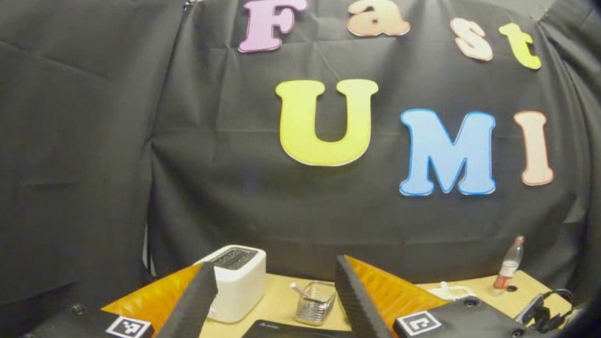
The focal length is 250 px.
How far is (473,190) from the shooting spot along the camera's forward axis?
0.722 metres

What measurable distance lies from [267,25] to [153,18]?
0.562m

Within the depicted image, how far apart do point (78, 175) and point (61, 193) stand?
9.3cm

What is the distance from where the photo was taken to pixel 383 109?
0.800m

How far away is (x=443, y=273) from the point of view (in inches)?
27.90

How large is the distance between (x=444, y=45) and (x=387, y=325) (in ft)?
3.574

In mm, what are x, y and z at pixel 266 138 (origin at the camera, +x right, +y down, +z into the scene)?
(-118, -119, 848)

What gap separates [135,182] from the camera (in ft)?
2.553

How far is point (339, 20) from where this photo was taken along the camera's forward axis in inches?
34.18

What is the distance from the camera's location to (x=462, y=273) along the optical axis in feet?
2.263

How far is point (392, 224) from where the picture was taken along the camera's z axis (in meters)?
0.766

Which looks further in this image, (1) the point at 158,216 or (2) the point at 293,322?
(1) the point at 158,216

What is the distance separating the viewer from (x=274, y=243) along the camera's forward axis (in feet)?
2.712

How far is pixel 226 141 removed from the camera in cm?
86.9

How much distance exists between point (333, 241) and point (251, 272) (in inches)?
13.22

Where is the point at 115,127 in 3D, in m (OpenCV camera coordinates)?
(-0.650, -0.159, 0.691)

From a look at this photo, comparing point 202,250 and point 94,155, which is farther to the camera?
point 202,250

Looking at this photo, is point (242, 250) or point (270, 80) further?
point (270, 80)

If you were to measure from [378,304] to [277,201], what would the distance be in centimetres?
74.1

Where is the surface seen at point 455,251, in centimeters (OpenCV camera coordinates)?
(55.6, 33.1, 70.8)

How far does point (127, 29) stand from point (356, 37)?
3.112 feet
